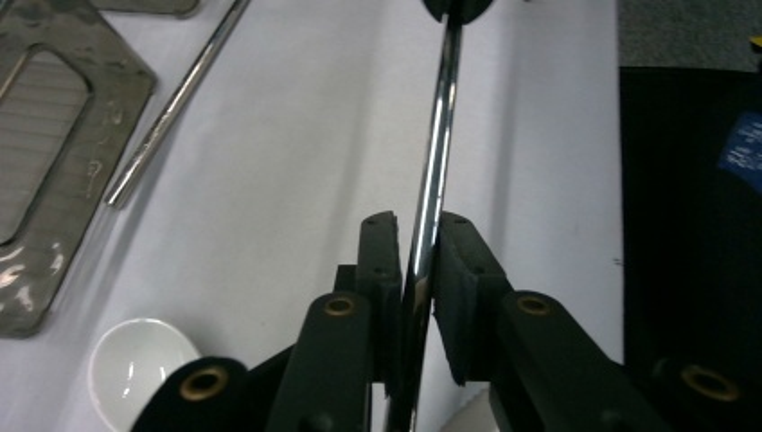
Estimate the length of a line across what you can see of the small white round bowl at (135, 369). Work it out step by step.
Actual size ≈ 4.2 cm
Edge pixels: (94, 406), (169, 326)
Size in the image = √((169 − 94)² + (406 − 326)²) = 110 px
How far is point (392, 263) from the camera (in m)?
0.080
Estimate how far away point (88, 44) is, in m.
0.176
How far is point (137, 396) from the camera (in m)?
0.163
